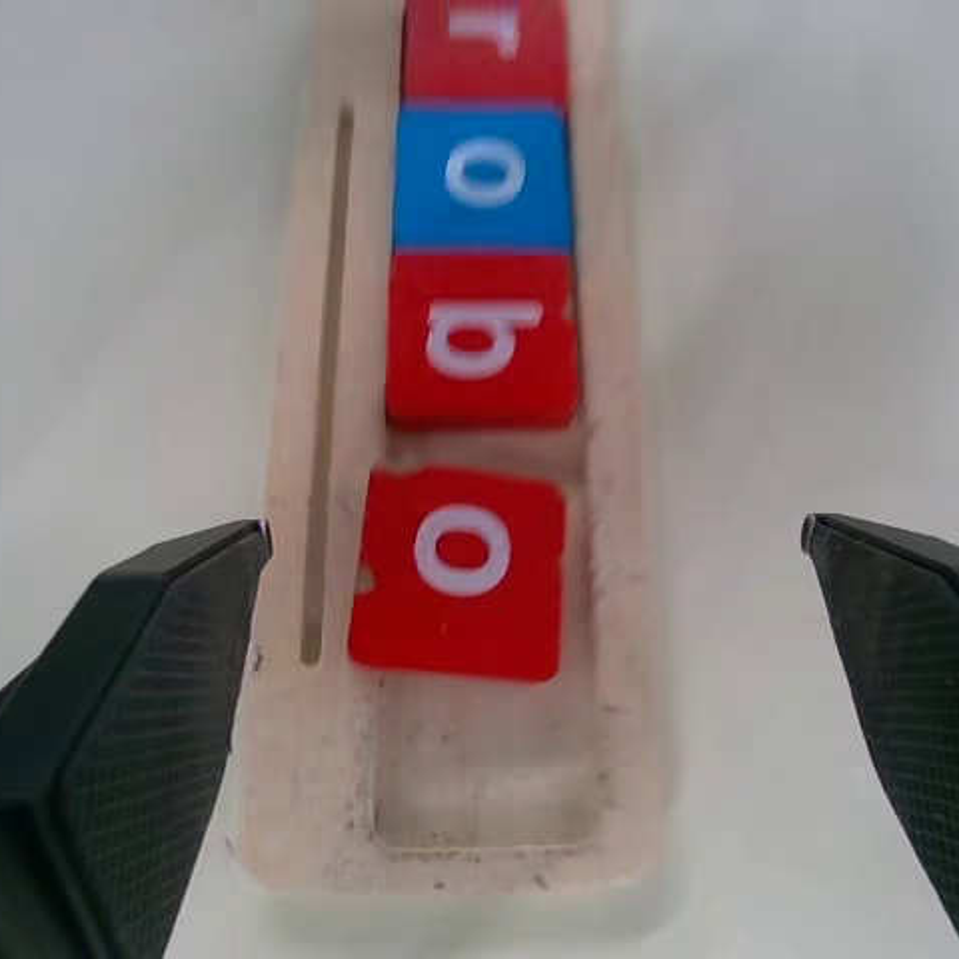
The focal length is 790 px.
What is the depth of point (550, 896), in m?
0.120
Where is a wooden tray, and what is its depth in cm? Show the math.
Location: (386, 780)
Opposite edges: (272, 446), (640, 446)
Size in pixels = 640 − 272 = 368 px
Physical size ≈ 6.3 cm
Depth = focal length × physical size ÷ size in pixels = 790 × 6.3 ÷ 368 = 13.5 cm
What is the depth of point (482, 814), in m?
0.122
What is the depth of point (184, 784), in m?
0.076
